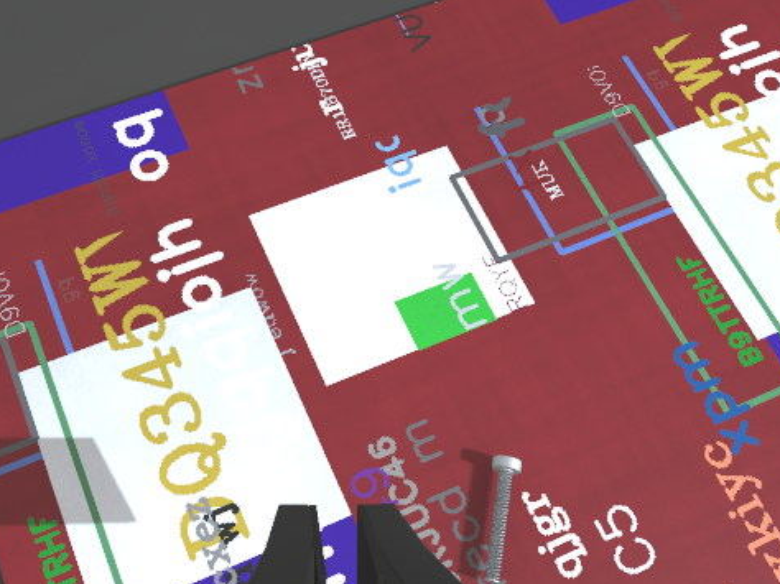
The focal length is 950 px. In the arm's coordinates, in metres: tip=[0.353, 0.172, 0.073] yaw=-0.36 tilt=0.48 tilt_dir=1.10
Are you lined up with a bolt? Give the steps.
Bolt: at (501, 512)
Where the gripper would land: (315, 570)
Gap right in the image ≈ 0.036 m
Gap up in the image ≈ 0.010 m
Image right, in the arm's axes = (cos(yaw), sin(yaw)) = (cos(-0.36), sin(-0.36)) = (0.936, -0.352)
Image up, in the arm's axes = (-sin(yaw), cos(yaw)) = (0.352, 0.936)
Move = gap right × image right + gap up × image up = 0.036 × (0.936, -0.352) + 0.010 × (0.352, 0.936) = (0.037, -0.003) m
Goal = tip + move = (0.353, 0.172) + (0.037, -0.003) = (0.390, 0.169) m
Distance to move = √(0.037² + (-0.003)²) = 0.037 m
Lined up (within 0.02 m)? 0.037 ≥ 0.02, so no
